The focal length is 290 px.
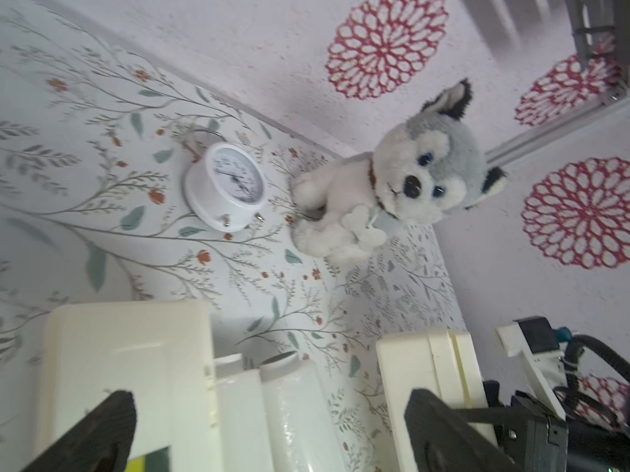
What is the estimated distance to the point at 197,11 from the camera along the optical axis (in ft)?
1.153

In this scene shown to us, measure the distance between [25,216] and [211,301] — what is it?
16.4cm

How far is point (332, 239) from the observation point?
394mm

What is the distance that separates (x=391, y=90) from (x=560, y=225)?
460 mm

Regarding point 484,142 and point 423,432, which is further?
point 484,142

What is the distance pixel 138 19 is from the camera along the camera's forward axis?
1.103ft

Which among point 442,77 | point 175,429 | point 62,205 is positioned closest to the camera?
point 175,429

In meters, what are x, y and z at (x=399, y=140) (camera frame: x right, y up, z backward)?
(0.092, 0.101, -0.343)

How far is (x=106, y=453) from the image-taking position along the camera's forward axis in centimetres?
7.3

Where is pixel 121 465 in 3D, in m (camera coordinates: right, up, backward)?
(-0.058, -0.065, -0.080)

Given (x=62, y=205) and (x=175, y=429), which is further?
(x=62, y=205)

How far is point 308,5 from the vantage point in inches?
14.99

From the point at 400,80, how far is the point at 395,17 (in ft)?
0.355

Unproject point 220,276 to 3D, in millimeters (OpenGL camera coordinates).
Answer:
(-104, -41, -303)

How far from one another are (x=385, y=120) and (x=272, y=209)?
32.6 centimetres

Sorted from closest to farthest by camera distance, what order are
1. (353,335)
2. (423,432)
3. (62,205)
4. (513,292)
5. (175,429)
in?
(423,432) → (175,429) → (62,205) → (353,335) → (513,292)

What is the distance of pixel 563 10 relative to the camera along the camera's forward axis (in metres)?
0.463

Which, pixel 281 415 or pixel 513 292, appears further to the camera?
pixel 513 292

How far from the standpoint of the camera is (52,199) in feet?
0.700

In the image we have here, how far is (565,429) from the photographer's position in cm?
27.6

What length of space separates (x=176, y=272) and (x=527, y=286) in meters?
0.736

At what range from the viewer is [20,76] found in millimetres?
232

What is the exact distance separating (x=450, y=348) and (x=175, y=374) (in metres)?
0.284
